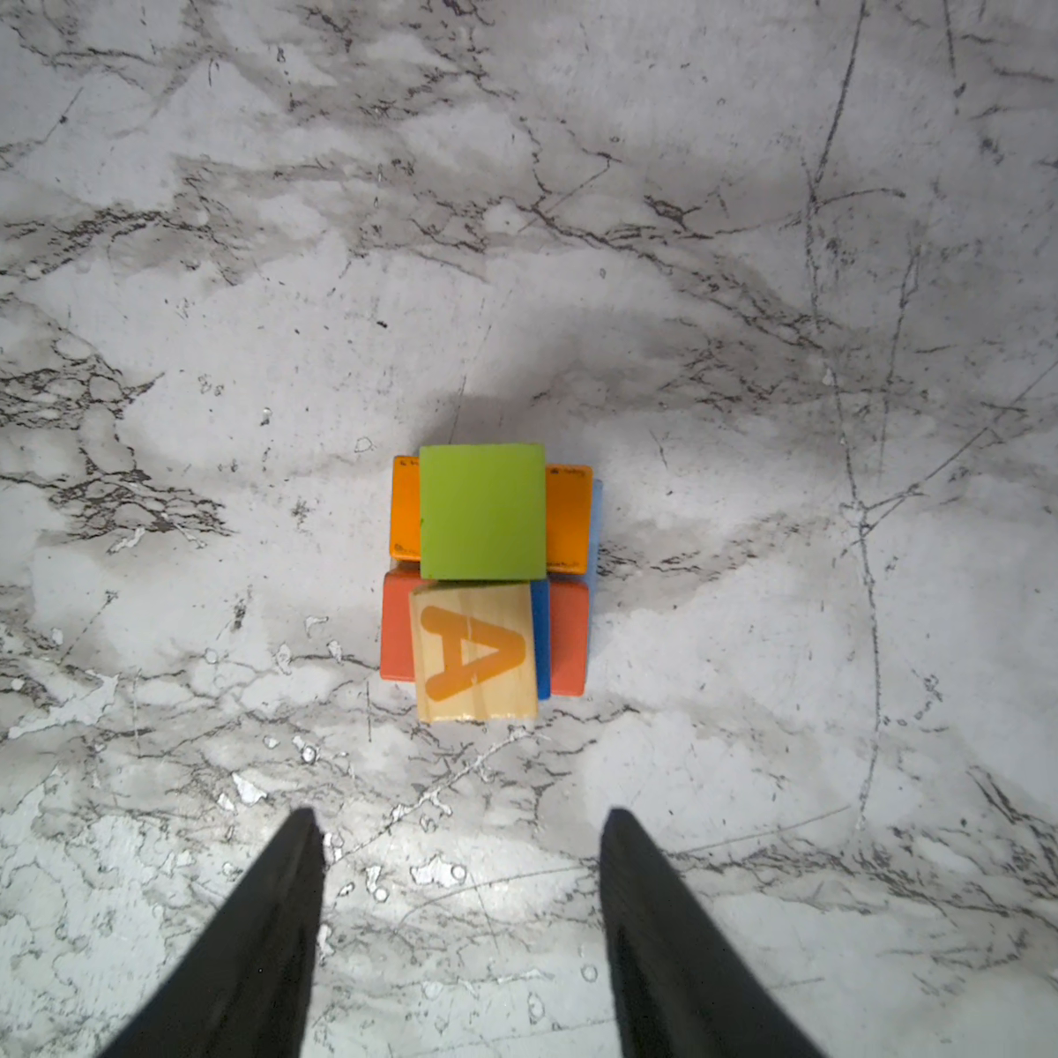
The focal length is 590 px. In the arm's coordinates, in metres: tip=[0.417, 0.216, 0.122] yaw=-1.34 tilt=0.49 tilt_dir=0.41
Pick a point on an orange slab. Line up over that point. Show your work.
Orange slab: pixel (568, 592)
Spot straight below the gripper: (488, 674)
Error right in the image ≈ 0.024 m
Error up in the image ≈ 0.029 m
Image right, in the arm's axes = (cos(yaw), sin(yaw)) = (cos(-1.34), sin(-1.34)) = (0.229, -0.973)
Image up, in the arm's axes = (-sin(yaw), cos(yaw)) = (0.973, 0.229)
Move = error right × image right + error up × image up = 0.024 × (0.229, -0.973) + 0.029 × (0.973, 0.229) = (0.034, -0.017) m
New position = tip + move = (0.417, 0.216) + (0.034, -0.017) = (0.451, 0.199) m
Length of the move = √(0.034² + (-0.017)²) = 0.038 m
Lined up before moving (within 0.02 m)? 0.038 ≥ 0.02, so no
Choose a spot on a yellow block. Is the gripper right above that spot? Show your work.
Yellow block: pixel (473, 626)
Spot straight below the gripper: (488, 674)
Error right in the image ≈ 0.000 m
Error up in the image ≈ 0.025 m
Image right, in the arm's axes = (cos(yaw), sin(yaw)) = (cos(-1.34), sin(-1.34)) = (0.229, -0.973)
Image up, in the arm's axes = (-sin(yaw), cos(yaw)) = (0.973, 0.229)
Move = error right × image right + error up × image up = 0.000 × (0.229, -0.973) + 0.025 × (0.973, 0.229) = (0.024, 0.006) m
New position = tip + move = (0.417, 0.216) + (0.024, 0.006) = (0.441, 0.222) m
Length of the move = √(0.024² + 0.006²) = 0.025 m
Lined up (within 0.02 m)? 0.025 ≥ 0.02, so no
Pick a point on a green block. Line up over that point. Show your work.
Green block: pixel (480, 482)
Spot straight below the gripper: (488, 674)
Error right in the image ≈ 0.001 m
Error up in the image ≈ 0.057 m
Image right, in the arm's axes = (cos(yaw), sin(yaw)) = (cos(-1.34), sin(-1.34)) = (0.229, -0.973)
Image up, in the arm's axes = (-sin(yaw), cos(yaw)) = (0.973, 0.229)
Move = error right × image right + error up × image up = 0.001 × (0.229, -0.973) + 0.057 × (0.973, 0.229) = (0.056, 0.012) m
New position = tip + move = (0.417, 0.216) + (0.056, 0.012) = (0.473, 0.228) m
Length of the move = √(0.056² + 0.012²) = 0.057 m
Lined up before moving (within 0.02 m)? 0.057 ≥ 0.02, so no
